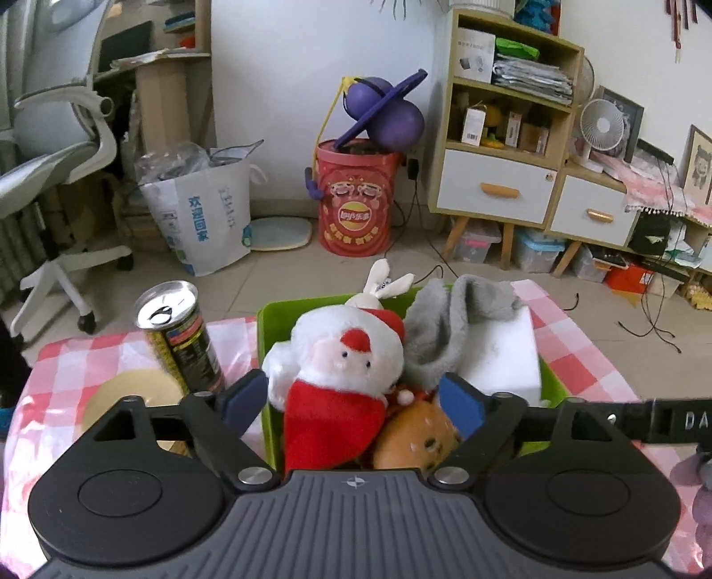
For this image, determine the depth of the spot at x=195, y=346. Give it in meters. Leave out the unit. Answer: 0.227
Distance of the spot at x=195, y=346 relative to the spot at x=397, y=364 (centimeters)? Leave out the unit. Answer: 14.8
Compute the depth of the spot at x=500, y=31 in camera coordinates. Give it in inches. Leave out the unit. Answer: 24.4
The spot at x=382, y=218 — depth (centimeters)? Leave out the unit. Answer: 104.2
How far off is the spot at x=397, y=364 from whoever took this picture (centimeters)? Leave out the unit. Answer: 21.9
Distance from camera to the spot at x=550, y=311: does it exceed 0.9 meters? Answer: no
